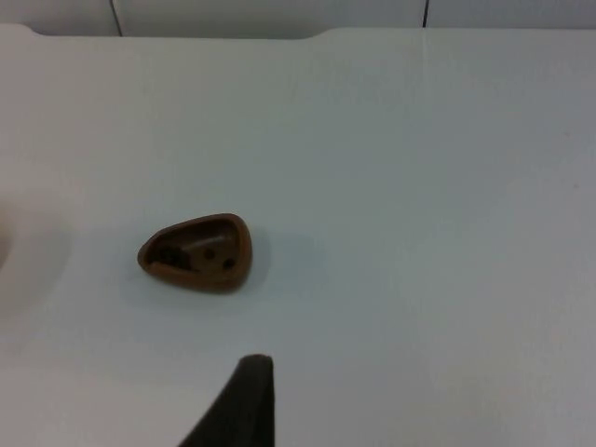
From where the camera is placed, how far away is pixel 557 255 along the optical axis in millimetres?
478

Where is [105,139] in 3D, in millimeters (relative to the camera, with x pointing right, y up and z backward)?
(-201, 106, -601)

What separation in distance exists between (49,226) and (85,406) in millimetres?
189

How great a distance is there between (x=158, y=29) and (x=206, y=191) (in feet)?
1.045

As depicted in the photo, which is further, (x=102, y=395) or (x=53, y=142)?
(x=53, y=142)

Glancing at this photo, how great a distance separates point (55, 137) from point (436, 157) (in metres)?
0.397

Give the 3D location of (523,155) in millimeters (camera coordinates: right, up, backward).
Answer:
(222, 83, -559)

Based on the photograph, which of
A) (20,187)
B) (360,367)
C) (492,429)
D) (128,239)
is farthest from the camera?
(20,187)

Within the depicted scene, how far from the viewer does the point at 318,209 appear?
525 mm

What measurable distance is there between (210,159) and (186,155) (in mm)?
27

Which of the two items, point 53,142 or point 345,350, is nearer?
point 345,350

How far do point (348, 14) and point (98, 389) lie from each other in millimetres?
532

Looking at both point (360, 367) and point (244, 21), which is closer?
point (360, 367)

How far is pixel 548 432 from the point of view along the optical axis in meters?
0.384

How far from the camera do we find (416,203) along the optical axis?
20.63 inches

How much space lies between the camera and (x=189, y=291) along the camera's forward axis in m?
0.472

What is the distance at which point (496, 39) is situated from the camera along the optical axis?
2.268 ft

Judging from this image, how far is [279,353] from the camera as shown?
431 millimetres

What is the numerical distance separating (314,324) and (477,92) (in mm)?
344

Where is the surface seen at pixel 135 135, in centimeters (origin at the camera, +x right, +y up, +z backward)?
(-17.1, 11.0, -60.4)

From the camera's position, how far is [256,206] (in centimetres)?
53.0

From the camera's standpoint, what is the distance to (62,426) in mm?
401

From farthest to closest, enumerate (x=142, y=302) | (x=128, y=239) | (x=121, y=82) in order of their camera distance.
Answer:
(x=121, y=82), (x=128, y=239), (x=142, y=302)
